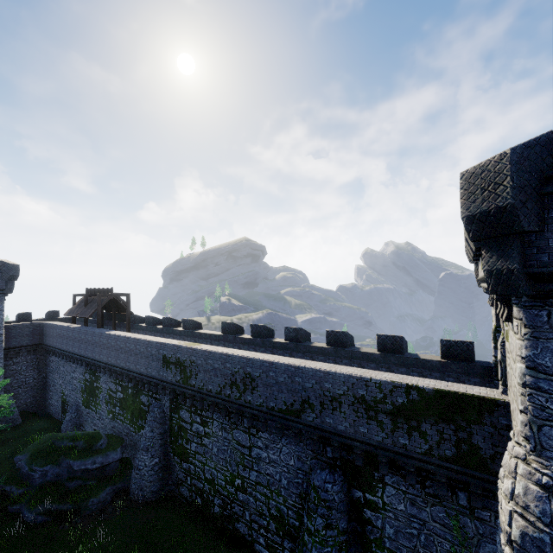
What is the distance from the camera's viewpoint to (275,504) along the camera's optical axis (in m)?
14.1

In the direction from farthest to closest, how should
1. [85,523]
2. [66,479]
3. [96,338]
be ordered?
[96,338], [66,479], [85,523]

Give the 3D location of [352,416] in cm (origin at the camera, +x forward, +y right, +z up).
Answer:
(1141, 316, -580)

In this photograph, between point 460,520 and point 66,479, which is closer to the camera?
point 460,520

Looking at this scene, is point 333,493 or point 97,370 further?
point 97,370

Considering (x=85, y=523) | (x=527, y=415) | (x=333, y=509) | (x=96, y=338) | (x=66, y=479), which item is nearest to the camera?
(x=527, y=415)

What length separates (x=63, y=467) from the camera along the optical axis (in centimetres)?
1858

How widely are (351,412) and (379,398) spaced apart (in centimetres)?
143

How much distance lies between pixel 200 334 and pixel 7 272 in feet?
75.3

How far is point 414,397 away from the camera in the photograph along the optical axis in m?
10.1

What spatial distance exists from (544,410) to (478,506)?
5.56m

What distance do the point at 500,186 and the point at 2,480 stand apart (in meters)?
30.8

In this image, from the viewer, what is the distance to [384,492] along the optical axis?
11141mm

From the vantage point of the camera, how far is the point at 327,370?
12.1 m

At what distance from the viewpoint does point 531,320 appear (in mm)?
6457

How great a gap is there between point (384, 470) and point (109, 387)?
76.7ft

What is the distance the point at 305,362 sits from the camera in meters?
13.3

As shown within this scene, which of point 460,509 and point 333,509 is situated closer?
point 460,509

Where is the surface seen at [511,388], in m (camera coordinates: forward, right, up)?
(8.02, 6.83, -3.25)

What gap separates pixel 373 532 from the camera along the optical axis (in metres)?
11.3

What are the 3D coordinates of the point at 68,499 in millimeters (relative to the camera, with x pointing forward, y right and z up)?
(17516, -13164, -14149)

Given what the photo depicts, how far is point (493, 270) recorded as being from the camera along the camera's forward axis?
6.66m

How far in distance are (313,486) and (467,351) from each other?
9.26 m
